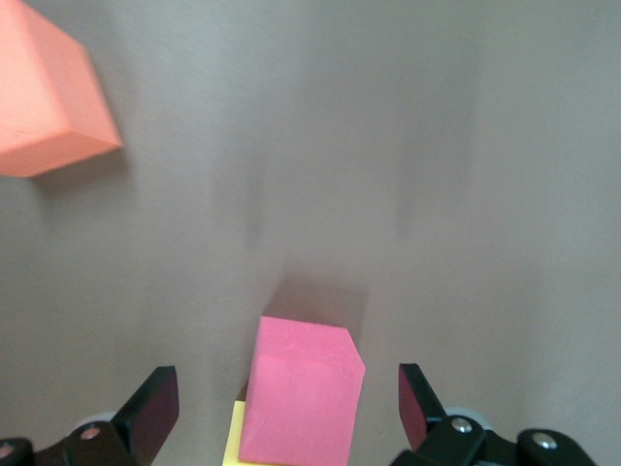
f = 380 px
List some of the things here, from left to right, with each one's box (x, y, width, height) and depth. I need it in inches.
orange block: [0, 0, 122, 177]; 6.8 in
yellow block: [222, 401, 47, 65]; 8.7 in
pink block: [239, 316, 126, 150]; 7.3 in

